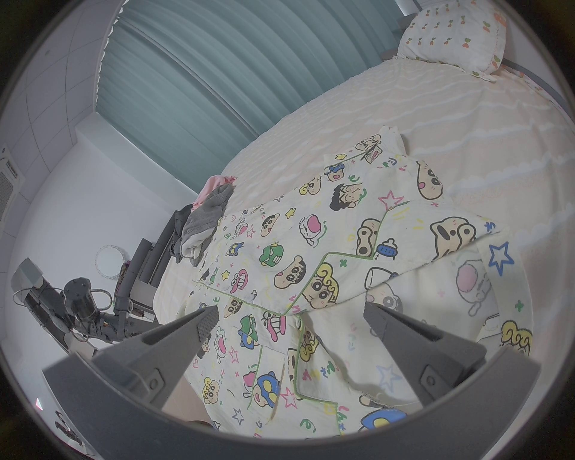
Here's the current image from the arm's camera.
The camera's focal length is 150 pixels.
Which one's nearer, the spot at pixel 402,258 or the spot at pixel 164,231? Format: JSON
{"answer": "spot at pixel 402,258"}

Which object lies further away from the lens, the spot at pixel 268,178 or the spot at pixel 242,252? Format: JSON
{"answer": "spot at pixel 268,178"}

What is the depth value of the spot at pixel 421,272 (meters)? Format: JSON
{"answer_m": 0.105}

Let me check the distance from the spot at pixel 360,244 to the spot at pixel 268,178. In meters, please. Format: JSON
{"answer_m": 0.365}

Could you estimate how far the spot at pixel 282,205 is from the camera (meters)? Format: JSON
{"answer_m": 0.304}

distance the spot at pixel 402,258 and the spot at pixel 421,272
In meters, please. Format: JSON
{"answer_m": 0.022}

Is the spot at pixel 360,244 more than 0.063 m from where the picture was taken? Format: JSON
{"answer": true}

